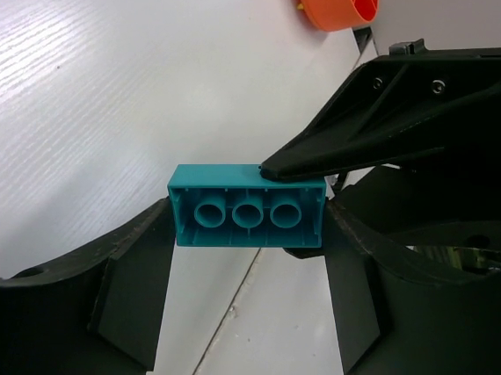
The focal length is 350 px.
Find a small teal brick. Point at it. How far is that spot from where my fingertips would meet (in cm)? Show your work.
Where the fingertips would meet: pixel (248, 207), depth ≈ 14.9 cm
Small teal brick: pixel (227, 205), depth ≈ 14.5 cm
Ahead = object depth - fingertip depth = 14.5 - 14.9 = -0.4 cm
Right of the fingertips ≈ -0.9 cm
Down from the fingertips ≈ -0.1 cm
Total distance = √(ahead² + right² + down²) = √((-0.4)² + (-0.9)² + (-0.1)²) = 1.0 cm
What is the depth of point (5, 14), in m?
0.25
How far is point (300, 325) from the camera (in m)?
0.54
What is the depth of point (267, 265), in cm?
48.1
